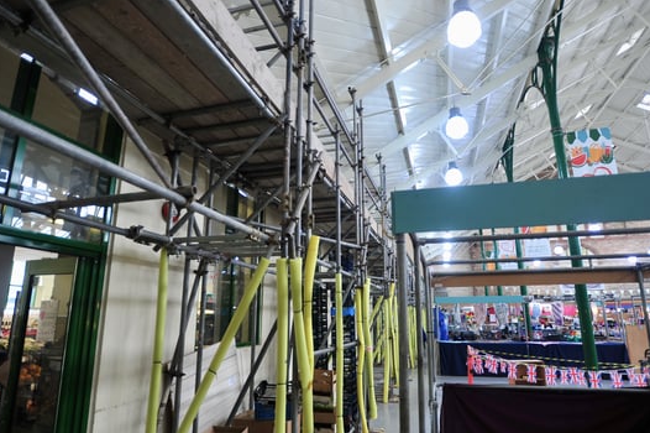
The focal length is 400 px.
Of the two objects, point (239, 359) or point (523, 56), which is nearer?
point (239, 359)

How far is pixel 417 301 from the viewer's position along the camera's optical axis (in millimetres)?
3274

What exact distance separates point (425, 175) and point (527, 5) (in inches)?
265

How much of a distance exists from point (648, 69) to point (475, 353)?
12.8 m

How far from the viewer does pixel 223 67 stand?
285cm

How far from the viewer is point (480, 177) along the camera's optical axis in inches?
895

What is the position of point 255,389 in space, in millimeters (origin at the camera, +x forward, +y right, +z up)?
(6382, -1110, -2738)

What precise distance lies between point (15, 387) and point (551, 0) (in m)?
11.3

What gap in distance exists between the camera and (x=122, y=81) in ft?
10.6

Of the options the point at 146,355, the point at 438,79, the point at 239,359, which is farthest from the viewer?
the point at 438,79

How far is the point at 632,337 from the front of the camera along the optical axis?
42.0 ft

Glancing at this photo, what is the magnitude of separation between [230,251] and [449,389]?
155 inches

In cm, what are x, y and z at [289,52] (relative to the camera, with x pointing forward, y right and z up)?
(375, -33, 154)

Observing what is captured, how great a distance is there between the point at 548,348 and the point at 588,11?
1086cm

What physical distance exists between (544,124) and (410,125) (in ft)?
34.8

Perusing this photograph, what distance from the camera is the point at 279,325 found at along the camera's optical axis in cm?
324

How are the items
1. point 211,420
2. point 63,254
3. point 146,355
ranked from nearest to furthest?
1. point 63,254
2. point 146,355
3. point 211,420

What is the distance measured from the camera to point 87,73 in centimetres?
176

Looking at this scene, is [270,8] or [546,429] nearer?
[546,429]

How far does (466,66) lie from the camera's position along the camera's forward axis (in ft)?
33.6

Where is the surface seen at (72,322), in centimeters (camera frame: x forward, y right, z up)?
(348, -219, -91)

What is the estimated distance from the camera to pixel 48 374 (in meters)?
3.81

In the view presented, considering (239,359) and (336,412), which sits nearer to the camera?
(336,412)
